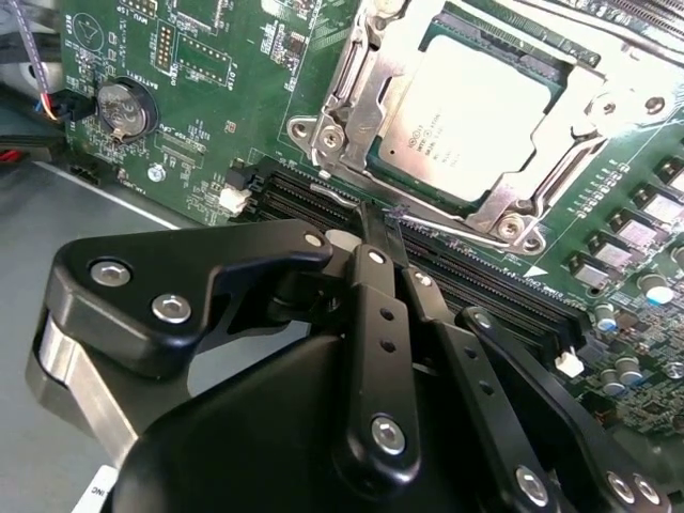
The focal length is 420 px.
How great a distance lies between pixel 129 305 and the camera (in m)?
0.069

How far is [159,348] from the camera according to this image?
0.221 ft

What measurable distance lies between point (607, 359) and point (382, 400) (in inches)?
6.03

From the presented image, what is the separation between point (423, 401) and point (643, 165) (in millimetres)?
107

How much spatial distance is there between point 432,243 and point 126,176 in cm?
13.5

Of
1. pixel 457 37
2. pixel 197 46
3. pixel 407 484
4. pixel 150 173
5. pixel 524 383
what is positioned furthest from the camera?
pixel 150 173

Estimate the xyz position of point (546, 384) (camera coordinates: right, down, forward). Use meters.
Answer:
(0.048, 0.030, 0.098)

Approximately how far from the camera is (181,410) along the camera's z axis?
0.204 feet

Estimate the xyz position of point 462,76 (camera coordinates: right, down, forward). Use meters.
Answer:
(0.035, -0.051, 0.122)

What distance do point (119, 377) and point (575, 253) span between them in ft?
0.490

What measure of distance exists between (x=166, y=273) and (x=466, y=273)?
12.0 cm

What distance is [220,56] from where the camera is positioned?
0.144m

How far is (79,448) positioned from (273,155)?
0.112 meters

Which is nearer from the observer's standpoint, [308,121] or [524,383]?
[524,383]

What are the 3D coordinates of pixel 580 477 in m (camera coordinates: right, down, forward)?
(0.045, 0.042, 0.078)

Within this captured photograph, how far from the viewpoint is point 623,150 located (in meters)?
0.129

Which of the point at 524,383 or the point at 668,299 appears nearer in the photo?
the point at 524,383

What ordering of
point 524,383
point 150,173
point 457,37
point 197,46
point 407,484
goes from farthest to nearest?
point 150,173 > point 197,46 > point 457,37 > point 524,383 > point 407,484

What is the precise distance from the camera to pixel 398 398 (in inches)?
2.79

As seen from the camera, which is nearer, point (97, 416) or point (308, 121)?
point (97, 416)

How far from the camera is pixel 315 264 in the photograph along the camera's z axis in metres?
0.109

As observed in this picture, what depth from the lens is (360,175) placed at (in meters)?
0.152

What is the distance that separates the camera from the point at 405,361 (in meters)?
0.081
